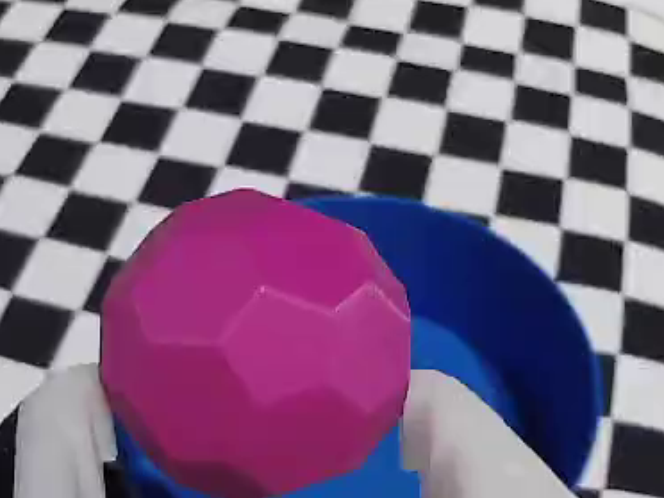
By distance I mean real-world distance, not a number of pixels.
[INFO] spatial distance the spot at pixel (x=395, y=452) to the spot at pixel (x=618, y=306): 7.7 cm
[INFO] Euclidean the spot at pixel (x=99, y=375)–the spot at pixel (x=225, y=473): 2.1 cm
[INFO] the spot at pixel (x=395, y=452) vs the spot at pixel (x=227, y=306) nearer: the spot at pixel (x=227, y=306)
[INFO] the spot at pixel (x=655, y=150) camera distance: 29.8 cm
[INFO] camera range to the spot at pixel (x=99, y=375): 11.8 cm
